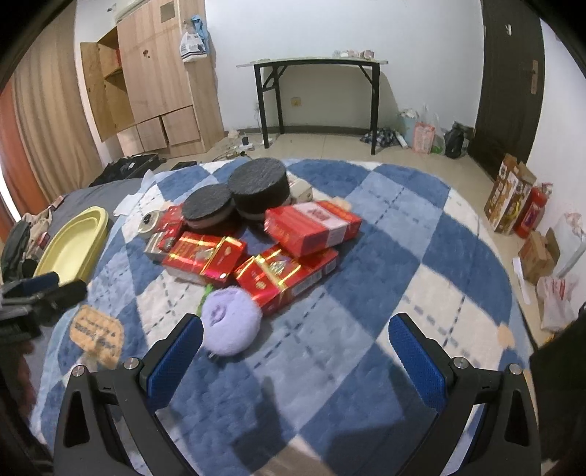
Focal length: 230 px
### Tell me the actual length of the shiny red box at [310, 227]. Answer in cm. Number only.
9.4

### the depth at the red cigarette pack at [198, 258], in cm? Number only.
23.8

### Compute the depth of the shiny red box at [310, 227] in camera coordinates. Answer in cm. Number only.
20.1

